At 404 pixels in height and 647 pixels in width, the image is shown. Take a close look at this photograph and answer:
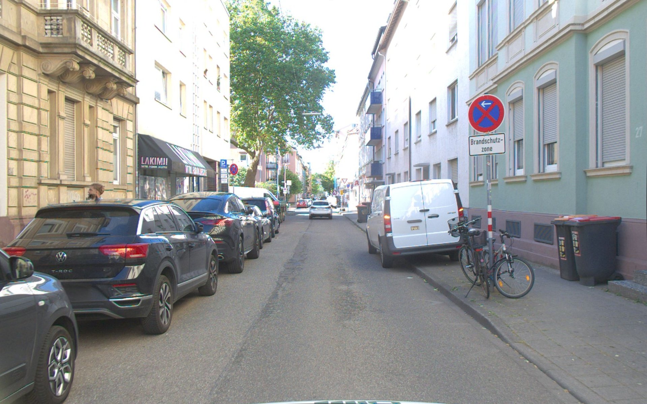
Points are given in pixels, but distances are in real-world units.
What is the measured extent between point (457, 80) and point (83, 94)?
41.8ft

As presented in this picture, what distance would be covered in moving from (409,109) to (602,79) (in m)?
21.4

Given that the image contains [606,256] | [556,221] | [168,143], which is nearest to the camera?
[606,256]

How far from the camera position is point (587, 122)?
33.2 feet

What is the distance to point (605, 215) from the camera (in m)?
8.70

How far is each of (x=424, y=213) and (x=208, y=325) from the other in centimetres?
643

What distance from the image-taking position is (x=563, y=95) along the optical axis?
1069 cm

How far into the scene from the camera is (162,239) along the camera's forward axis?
643cm

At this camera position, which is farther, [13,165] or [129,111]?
[129,111]

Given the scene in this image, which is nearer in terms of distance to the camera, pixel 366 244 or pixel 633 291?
pixel 633 291

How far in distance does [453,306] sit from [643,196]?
343 cm

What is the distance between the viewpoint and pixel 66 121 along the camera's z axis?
45.1 ft

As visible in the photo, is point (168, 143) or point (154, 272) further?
point (168, 143)

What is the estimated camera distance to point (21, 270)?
364 centimetres

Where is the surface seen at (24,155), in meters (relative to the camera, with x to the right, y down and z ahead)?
(-6.60, -0.90, 11.79)

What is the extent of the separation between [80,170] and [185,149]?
9.71 m

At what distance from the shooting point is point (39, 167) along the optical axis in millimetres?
12413

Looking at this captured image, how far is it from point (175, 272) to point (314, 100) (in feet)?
163

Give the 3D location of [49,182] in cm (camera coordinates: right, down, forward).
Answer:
(-650, -36, 1263)

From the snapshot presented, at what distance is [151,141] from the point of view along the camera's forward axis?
64.1 feet

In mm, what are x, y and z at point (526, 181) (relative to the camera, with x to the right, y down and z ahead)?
(4620, -376, 12741)

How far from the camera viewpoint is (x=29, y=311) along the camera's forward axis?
375 centimetres

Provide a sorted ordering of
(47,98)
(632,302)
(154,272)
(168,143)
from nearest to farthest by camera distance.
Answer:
(154,272) < (632,302) < (47,98) < (168,143)
